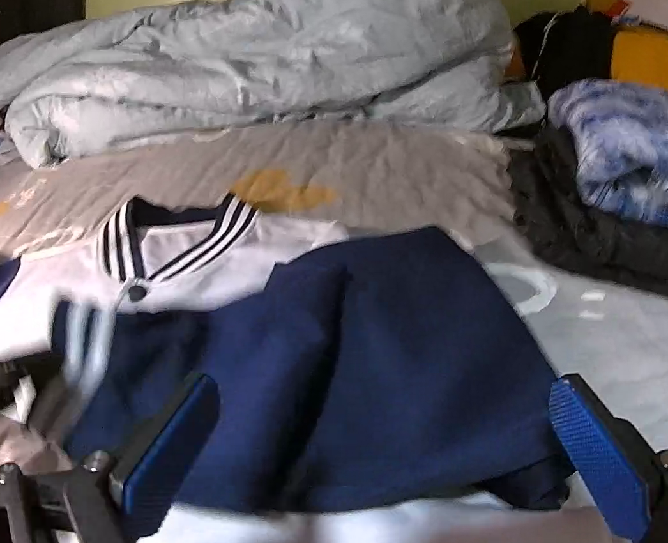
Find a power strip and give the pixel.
No power strip in view
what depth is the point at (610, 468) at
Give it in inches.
Around 2.6 inches
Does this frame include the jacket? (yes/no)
Yes
